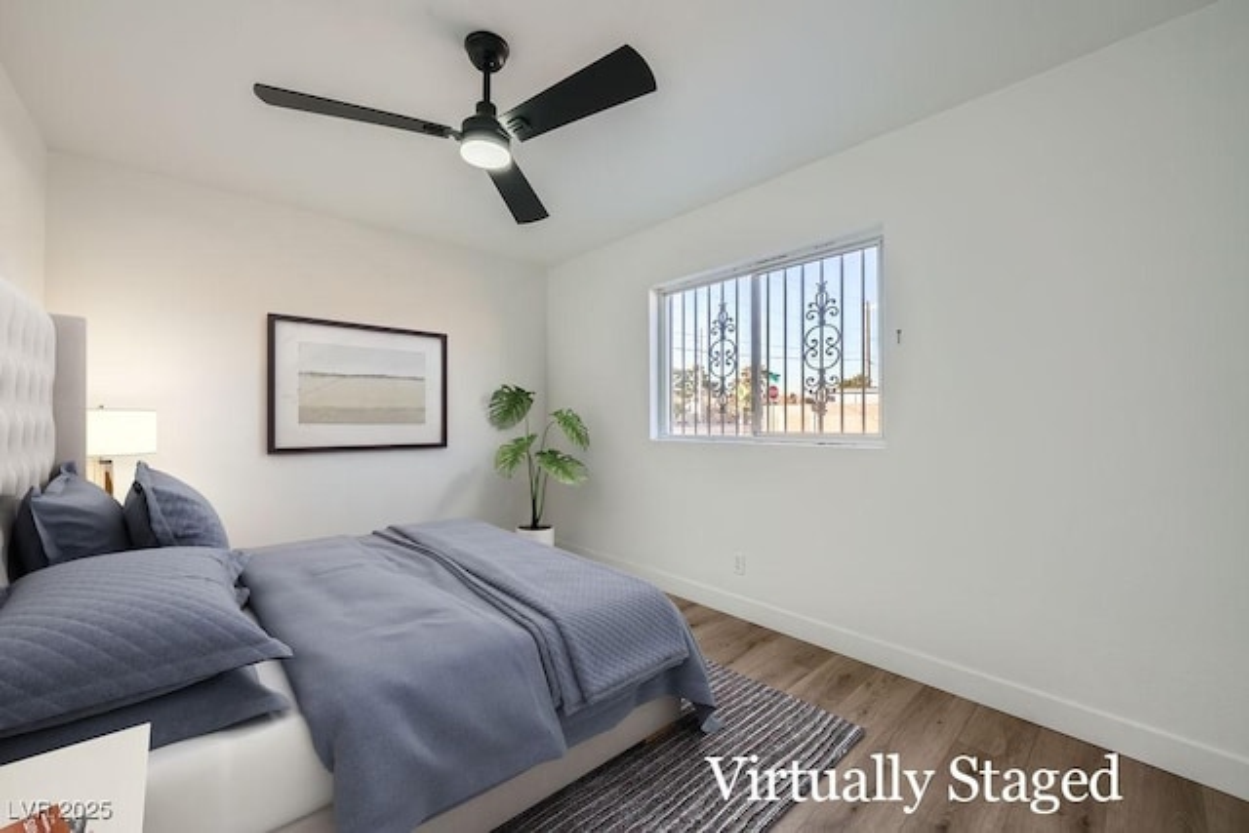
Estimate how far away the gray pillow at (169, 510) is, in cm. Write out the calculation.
Edge pixels: (124, 521), (222, 521)
True size ≈ 32.9 cm
Size in pixels = 222 - 124 = 98 px
Focal length ≈ 520 px
Depth = focal length * true size / size in pixels = 520 * 32.9 / 98 = 174.6 cm
